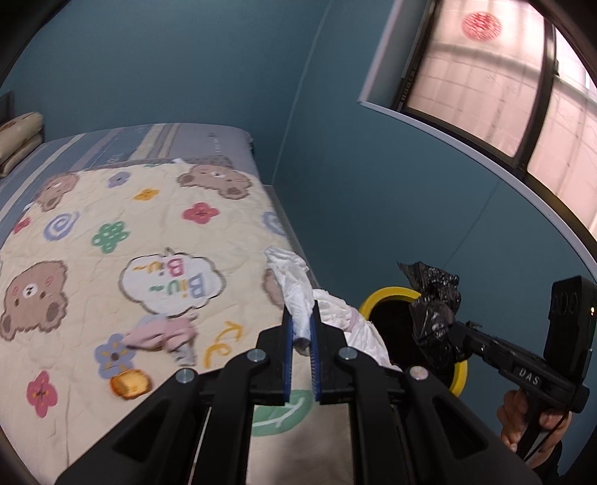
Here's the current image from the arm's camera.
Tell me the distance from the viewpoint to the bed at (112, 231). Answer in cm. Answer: 38.1
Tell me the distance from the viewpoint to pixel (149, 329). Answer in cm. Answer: 26.4
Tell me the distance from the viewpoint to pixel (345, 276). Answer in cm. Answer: 93.9
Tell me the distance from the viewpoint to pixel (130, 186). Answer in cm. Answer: 49.5
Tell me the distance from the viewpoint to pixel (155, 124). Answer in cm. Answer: 114.4
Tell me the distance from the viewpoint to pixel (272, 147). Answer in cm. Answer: 162.2
